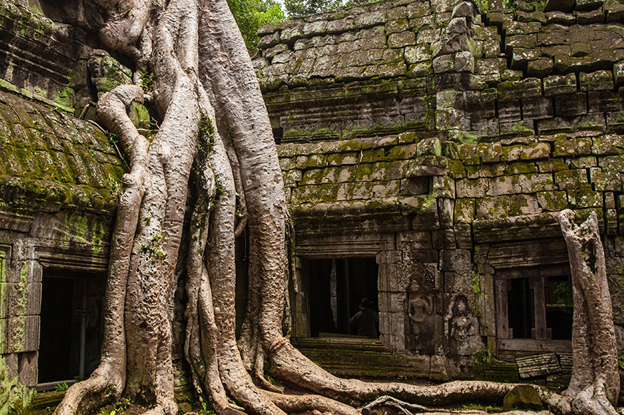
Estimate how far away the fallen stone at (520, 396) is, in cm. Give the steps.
Endpoints: (502, 403), (542, 401)
Actual size ≈ 35.2 cm
Apparent size = sqrt((542 - 502)^2 + (403 - 401)^2) = 40 px
Focal length ≈ 700 px
Distance = focal length * actual size / apparent size = 700 * 35.2 / 40 = 616.0 cm
